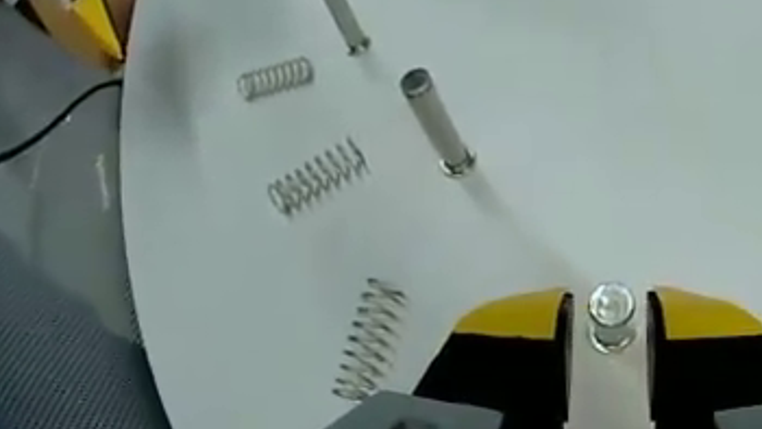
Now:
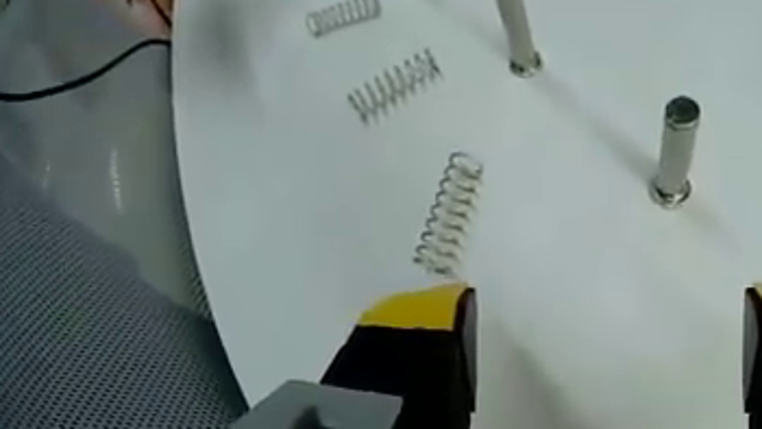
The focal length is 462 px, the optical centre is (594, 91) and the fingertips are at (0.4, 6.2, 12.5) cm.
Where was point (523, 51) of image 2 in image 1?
[451, 152]
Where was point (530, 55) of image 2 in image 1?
[460, 155]
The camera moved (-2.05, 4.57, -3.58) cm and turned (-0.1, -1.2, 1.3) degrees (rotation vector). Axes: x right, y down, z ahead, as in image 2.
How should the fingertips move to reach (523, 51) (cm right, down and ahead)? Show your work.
Match in image 1: (451, 152)
Lens distortion: small
Corrected for the turn = (451, 152) rotated by (0.1, 1.2, -1.3) degrees = (463, 154)
Disparity in y = 154 - 51 = 103 px
Pixels from centre = 154 - 91 = 63 px
Depth = (focal length * move down - pixels from centre * move ahead) / disparity = (462 * 4.57 - 63 * (-3.58)) / 103 = (2111.34 - (-225.54)) / 103 = 2336.88 / 103 = 22.7 cm
Right of the camera = (x - centre x) * depth / focal length = (523 - 594) * 22.7 / 462 = -3.5 cm
Down from the camera = (y - centre y) * depth / focal length = (51 - 91) * 22.7 / 462 = -2.0 cm
From the fingertips = (right, down, depth) - fingertips = (-3.5, -2.0, 22.7) - (0.4, 6.2, 12.5) = (-3.9, -8.2, 10.2) cm
If I closed now, would that point be between the fingertips? no
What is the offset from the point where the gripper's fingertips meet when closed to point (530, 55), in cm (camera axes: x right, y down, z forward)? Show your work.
Match in image 1: (460, 155)
Lens distortion: small
Corrected for the turn = (460, 155) rotated by (0.1, 1.2, -1.3) degrees = (472, 157)
Disparity in y = 157 - 55 = 102 px
Pixels from centre = 157 - 91 = 66 px
Depth = (focal length * move down - pixels from centre * move ahead) / disparity = (462 * 4.57 - 66 * (-3.58)) / 102 = (2111.34 - (-236.28)) / 102 = 2347.62 / 102 = 23.0 cm
Right of the camera = (x - centre x) * depth / focal length = (530 - 594) * 23.0 / 462 = -3.2 cm
Down from the camera = (y - centre y) * depth / focal length = (55 - 91) * 23.0 / 462 = -1.8 cm
From the fingertips = (right, down, depth) - fingertips = (-3.2, -1.8, 23.0) - (0.4, 6.2, 12.5) = (-3.6, -8.0, 10.5) cm
If I closed now, would that point be between the fingertips? no
